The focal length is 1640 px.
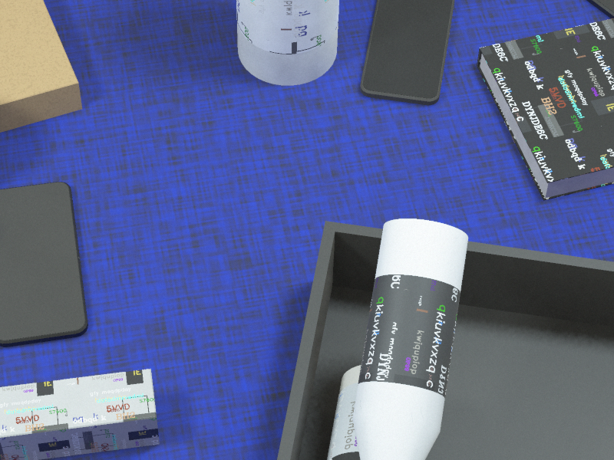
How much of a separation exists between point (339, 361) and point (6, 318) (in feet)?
0.852

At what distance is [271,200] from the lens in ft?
4.442

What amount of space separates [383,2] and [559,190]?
25.4 centimetres

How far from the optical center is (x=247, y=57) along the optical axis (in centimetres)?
142.5

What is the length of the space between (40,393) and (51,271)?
0.135 meters

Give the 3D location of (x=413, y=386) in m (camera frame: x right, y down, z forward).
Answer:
(0.071, 0.104, 1.092)

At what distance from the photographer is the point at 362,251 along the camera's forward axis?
4.122 feet

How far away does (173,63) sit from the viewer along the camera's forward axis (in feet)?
4.736

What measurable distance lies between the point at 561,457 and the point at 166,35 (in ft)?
1.730

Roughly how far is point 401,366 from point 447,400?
154 mm

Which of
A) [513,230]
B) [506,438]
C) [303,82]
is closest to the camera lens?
[506,438]

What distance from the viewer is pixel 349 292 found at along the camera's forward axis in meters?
1.296

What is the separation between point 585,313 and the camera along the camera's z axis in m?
1.273

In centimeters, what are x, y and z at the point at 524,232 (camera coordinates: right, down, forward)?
(17.7, 0.2, 133.8)

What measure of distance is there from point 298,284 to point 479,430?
0.622ft

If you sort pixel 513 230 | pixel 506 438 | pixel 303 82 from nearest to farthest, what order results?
1. pixel 506 438
2. pixel 513 230
3. pixel 303 82

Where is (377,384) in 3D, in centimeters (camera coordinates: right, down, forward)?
(4.7, 10.3, 109.8)

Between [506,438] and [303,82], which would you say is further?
[303,82]

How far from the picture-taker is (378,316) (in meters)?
1.116

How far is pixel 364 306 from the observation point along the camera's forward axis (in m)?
1.289

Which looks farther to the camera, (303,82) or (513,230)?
(303,82)

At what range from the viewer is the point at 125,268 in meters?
1.311
